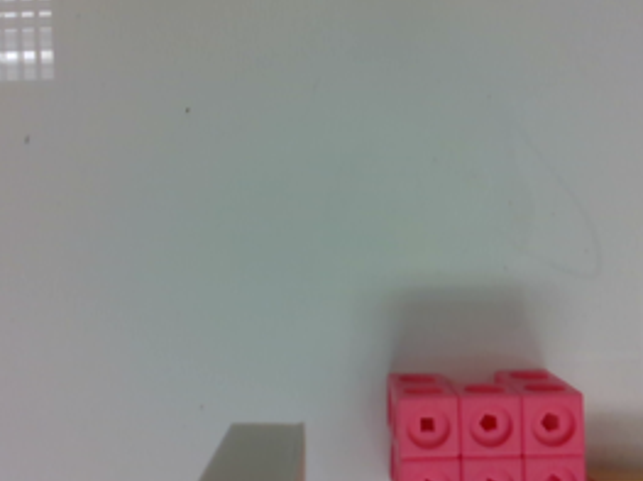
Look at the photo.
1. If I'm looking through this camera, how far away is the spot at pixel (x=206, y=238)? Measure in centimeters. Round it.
25 centimeters
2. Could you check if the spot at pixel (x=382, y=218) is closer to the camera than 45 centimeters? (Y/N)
Y
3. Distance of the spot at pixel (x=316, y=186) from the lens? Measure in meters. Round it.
0.25 meters
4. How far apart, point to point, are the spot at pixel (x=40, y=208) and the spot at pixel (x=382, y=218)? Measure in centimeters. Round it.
11 centimeters
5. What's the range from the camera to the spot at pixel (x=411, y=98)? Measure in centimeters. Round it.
25 centimeters
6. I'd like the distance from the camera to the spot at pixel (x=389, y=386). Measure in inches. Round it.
9 inches
